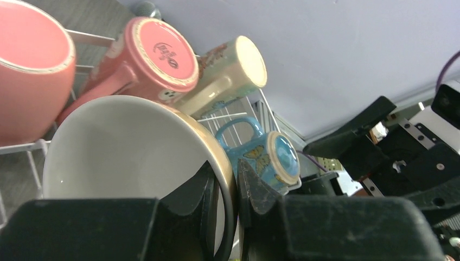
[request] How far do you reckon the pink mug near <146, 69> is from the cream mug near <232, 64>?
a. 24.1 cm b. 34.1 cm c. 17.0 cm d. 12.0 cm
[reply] d
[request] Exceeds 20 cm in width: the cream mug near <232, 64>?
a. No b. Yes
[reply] a
